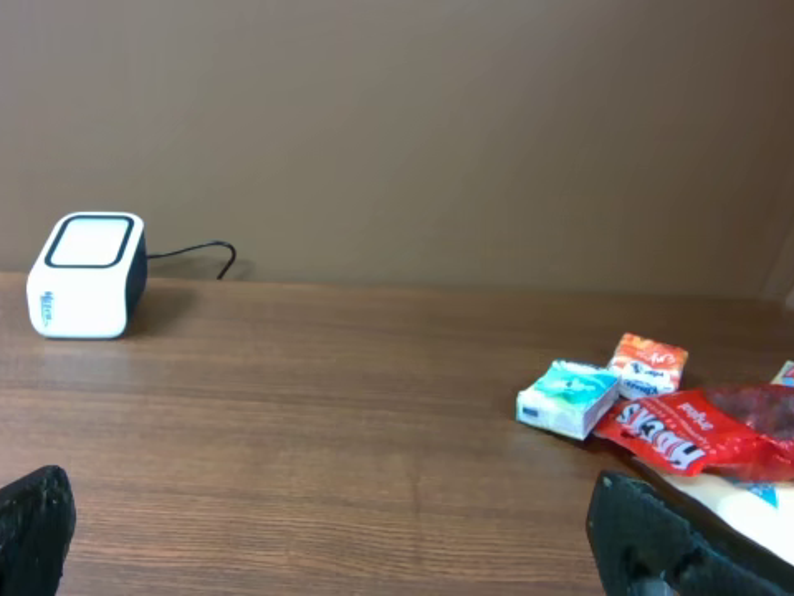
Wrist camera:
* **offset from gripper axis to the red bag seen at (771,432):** 26.4 cm right, 13.6 cm down.
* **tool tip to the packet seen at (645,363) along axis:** 31.9 cm.
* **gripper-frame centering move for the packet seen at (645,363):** 26.5 cm right, 16.8 cm down.
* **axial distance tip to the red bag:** 18.7 cm.
